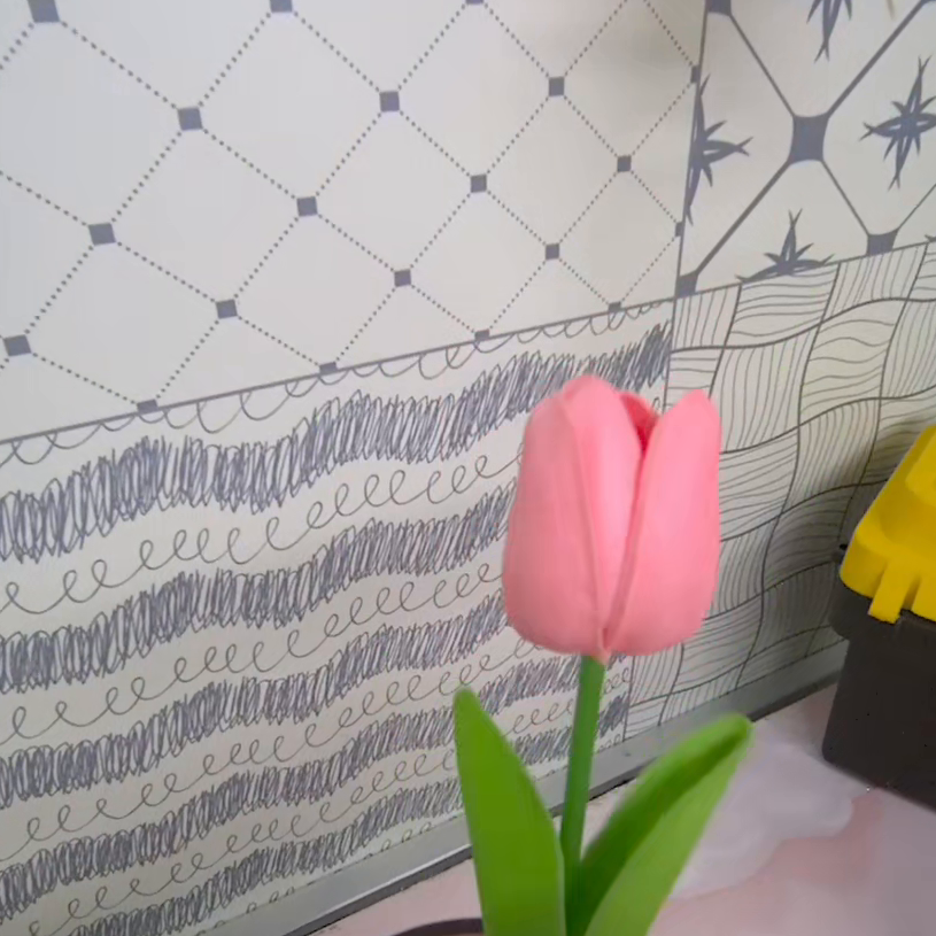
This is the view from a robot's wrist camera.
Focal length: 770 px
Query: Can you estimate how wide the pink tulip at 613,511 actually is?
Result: 3.2 cm
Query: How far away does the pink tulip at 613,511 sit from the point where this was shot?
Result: 11.4 cm
